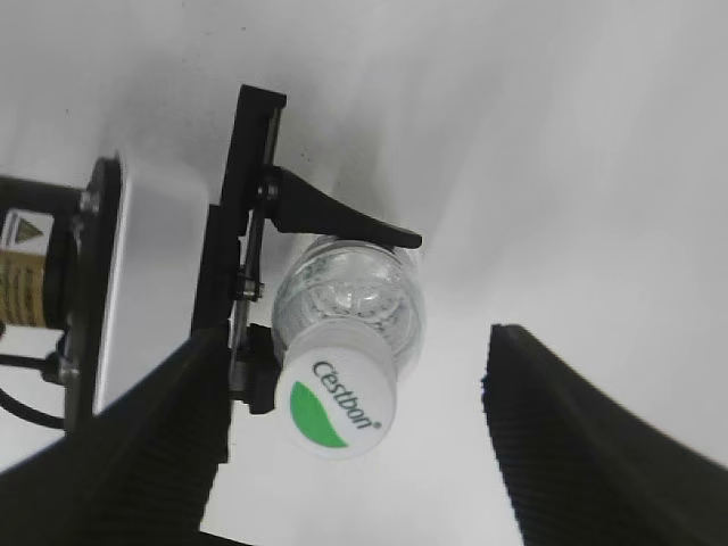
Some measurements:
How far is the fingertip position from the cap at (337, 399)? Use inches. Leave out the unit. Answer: 1.0
